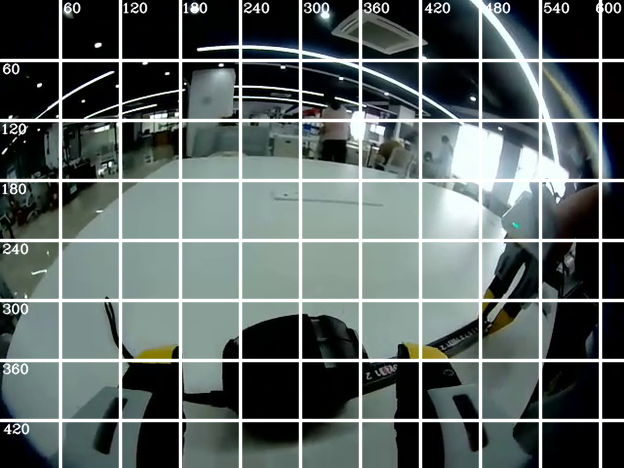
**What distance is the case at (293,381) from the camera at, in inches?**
2.8

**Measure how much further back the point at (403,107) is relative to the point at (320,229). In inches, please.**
177.1

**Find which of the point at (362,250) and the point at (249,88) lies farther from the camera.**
point at (249,88)

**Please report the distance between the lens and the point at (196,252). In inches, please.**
10.3

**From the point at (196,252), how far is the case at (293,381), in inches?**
9.6

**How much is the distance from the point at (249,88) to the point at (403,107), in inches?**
185.4

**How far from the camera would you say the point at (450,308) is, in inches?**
8.9

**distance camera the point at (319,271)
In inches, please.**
10.4

